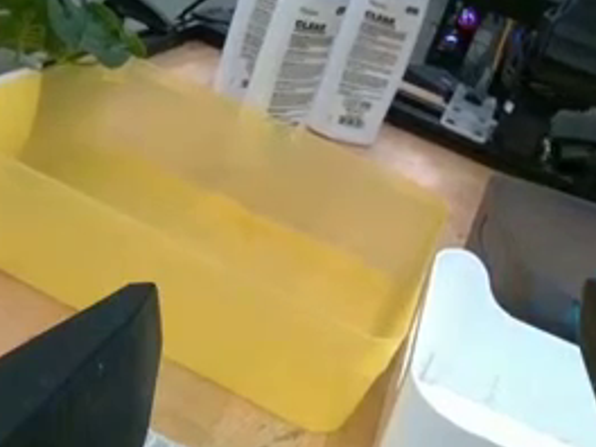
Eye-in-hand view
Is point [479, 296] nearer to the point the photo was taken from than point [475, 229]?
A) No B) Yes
B

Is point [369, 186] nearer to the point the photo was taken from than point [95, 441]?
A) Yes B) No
B

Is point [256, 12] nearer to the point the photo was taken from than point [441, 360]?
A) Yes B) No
B

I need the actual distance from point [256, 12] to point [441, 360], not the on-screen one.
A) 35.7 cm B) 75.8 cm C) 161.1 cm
A

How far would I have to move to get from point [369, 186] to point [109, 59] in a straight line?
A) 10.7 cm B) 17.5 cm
B

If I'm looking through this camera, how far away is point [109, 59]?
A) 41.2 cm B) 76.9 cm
A

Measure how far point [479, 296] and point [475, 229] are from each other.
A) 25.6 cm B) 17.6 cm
A

